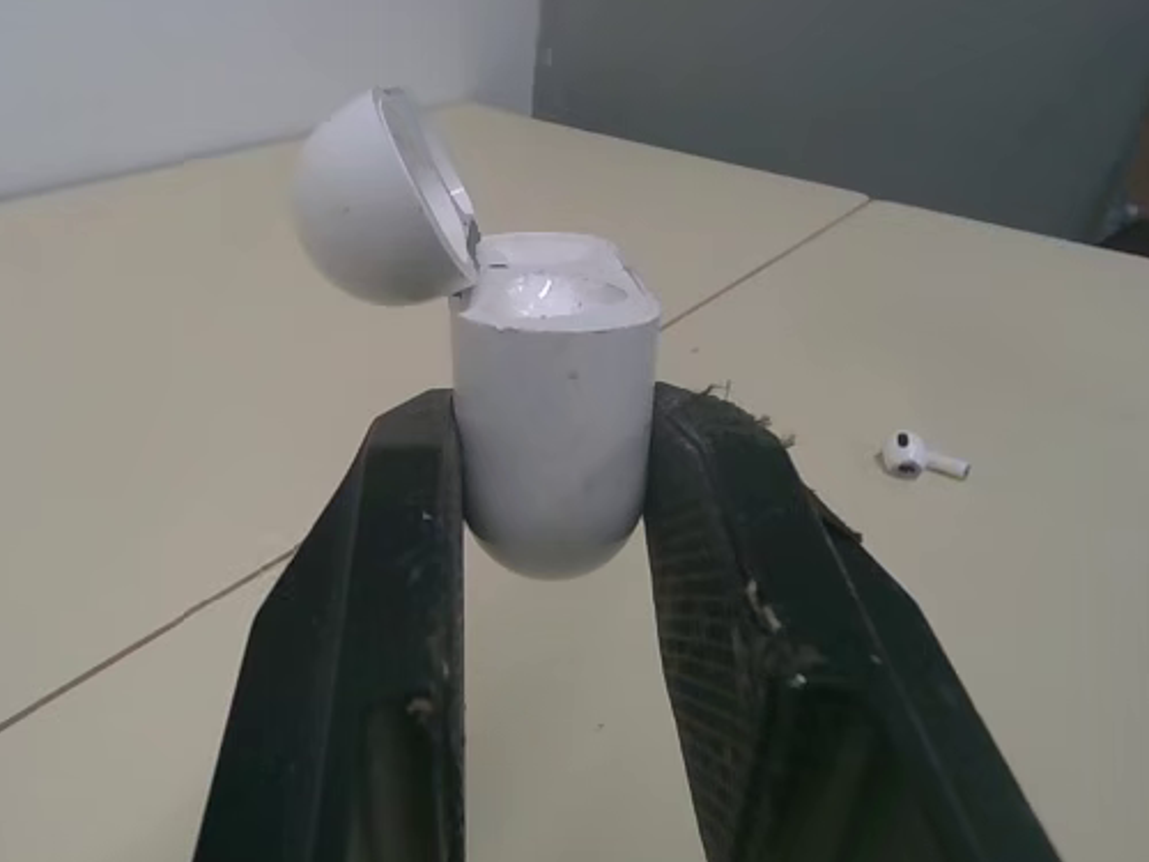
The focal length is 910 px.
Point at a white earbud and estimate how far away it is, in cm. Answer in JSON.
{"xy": [904, 451], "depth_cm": 31.3}
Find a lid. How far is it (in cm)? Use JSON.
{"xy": [382, 214], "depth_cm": 7.9}
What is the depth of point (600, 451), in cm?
8.3
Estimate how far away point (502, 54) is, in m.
0.904
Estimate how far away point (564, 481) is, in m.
0.083
